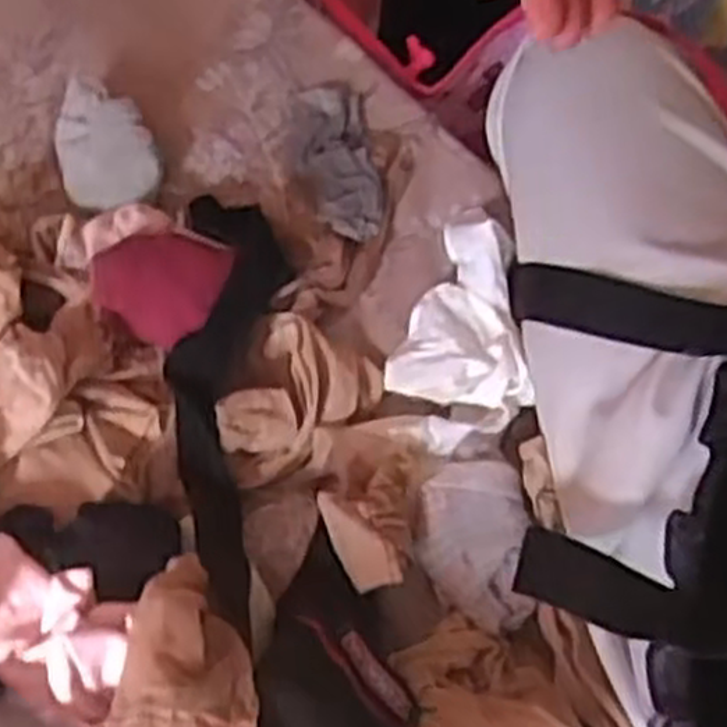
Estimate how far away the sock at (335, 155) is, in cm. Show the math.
Opposite edges: (317, 87), (362, 245)
Actual size ≈ 10.1 cm
Size in pixels = √((362 - 317)² + (245 - 87)²) = 164 px
Focal length ≈ 1090 px
Distance = focal length · actual size / size in pixels = 1090 · 10.1 / 164 = 67.1 cm
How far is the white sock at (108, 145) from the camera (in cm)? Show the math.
Opposite edges: (92, 82), (92, 214)
Actual size ≈ 7.9 cm
Size in pixels = 214 - 82 = 132 px
Distance = focal length · actual size / size in pixels = 1090 · 7.9 / 132 = 65.2 cm
